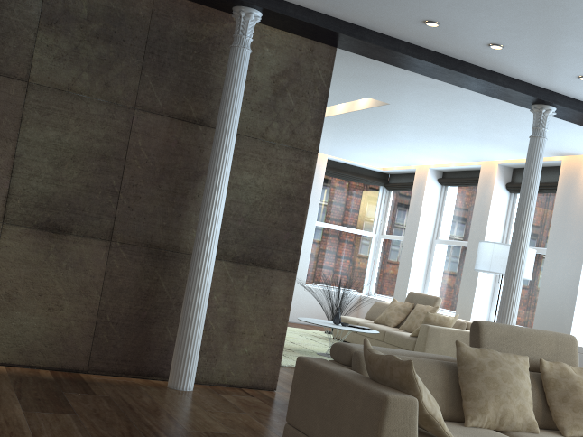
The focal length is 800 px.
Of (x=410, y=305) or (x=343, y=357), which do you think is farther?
(x=410, y=305)

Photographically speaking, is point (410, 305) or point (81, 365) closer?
point (81, 365)

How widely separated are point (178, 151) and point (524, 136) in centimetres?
476

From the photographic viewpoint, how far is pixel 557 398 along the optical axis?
4500 mm

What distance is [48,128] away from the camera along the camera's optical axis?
19.2 ft

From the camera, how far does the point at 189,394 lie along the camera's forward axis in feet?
19.3

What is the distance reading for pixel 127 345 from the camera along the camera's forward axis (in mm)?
6111

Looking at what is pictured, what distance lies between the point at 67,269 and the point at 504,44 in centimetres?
367

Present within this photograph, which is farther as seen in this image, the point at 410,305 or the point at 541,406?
the point at 410,305

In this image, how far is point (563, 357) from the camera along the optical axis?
478cm

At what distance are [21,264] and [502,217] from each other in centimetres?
771

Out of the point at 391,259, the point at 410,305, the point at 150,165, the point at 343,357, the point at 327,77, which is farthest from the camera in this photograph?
the point at 391,259

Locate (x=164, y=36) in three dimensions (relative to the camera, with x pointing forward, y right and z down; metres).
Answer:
(6.18, -0.95, -1.36)

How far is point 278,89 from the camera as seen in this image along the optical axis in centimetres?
655

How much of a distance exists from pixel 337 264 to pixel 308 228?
1056mm

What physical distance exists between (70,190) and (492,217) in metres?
7.25

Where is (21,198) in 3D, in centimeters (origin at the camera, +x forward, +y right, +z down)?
(580, -190, -14)

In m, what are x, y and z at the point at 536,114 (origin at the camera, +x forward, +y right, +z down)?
(7.31, 2.26, -0.96)

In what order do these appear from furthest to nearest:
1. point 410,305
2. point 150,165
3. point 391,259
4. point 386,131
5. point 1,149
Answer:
1. point 391,259
2. point 410,305
3. point 386,131
4. point 150,165
5. point 1,149

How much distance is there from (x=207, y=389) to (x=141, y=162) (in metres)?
1.81

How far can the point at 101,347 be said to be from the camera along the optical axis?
19.8ft

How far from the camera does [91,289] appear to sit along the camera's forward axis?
19.7ft

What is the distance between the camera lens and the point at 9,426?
418 centimetres
